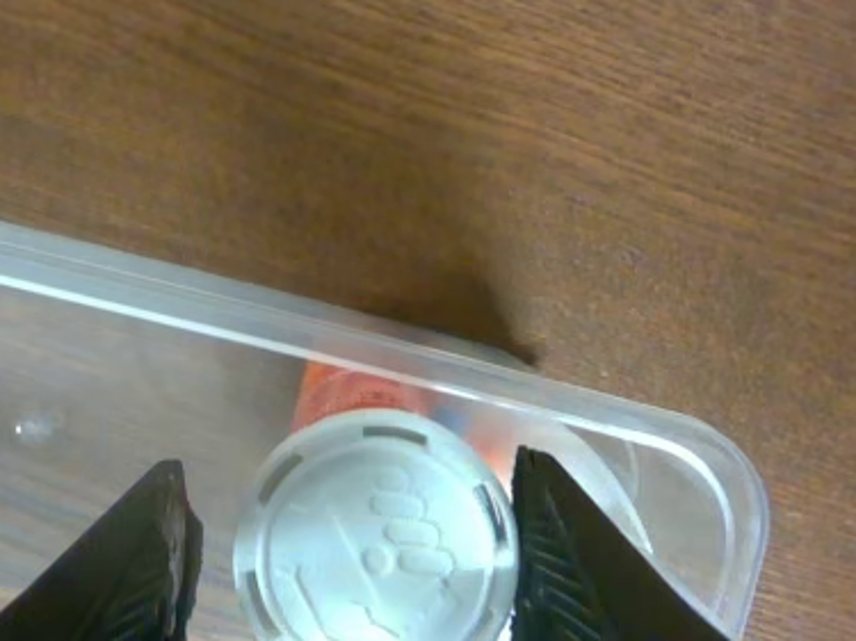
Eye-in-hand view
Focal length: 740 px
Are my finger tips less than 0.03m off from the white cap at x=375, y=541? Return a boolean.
True
